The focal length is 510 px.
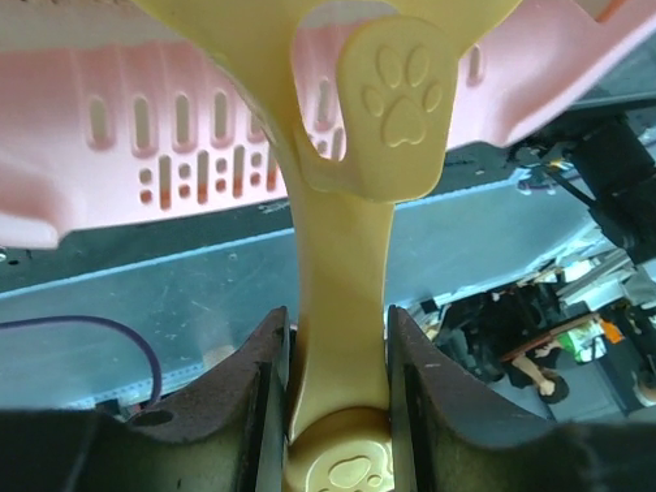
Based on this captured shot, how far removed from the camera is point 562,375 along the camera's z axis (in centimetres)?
355.7

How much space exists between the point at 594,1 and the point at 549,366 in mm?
3784

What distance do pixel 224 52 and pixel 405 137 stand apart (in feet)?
0.11

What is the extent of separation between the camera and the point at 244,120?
0.547 ft

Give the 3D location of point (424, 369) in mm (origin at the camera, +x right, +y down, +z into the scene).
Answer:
(18, 23, 95)

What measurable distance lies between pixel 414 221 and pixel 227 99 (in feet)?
1.36

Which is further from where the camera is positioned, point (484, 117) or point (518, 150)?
point (518, 150)

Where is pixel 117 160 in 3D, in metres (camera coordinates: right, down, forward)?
(-0.063, -0.026, 0.156)

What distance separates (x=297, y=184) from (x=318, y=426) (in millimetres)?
61

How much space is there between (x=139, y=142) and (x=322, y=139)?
63 mm

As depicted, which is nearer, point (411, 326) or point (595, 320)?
point (411, 326)

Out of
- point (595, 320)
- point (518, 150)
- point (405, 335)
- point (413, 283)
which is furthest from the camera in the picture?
point (595, 320)

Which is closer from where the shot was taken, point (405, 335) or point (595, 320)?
point (405, 335)

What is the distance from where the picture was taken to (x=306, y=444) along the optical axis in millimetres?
125

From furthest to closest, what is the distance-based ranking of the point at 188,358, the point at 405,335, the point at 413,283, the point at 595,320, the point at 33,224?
the point at 595,320, the point at 413,283, the point at 188,358, the point at 33,224, the point at 405,335

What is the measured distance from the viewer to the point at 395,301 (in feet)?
2.72

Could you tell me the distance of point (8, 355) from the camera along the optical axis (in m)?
0.47

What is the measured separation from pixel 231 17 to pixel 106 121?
7.8cm

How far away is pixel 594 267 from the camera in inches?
53.83

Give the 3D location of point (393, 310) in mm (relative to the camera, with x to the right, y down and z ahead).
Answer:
(18, 17, 136)

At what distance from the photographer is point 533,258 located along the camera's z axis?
3.105ft

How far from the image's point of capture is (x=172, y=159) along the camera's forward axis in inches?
6.50

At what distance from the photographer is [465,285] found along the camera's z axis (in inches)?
36.26
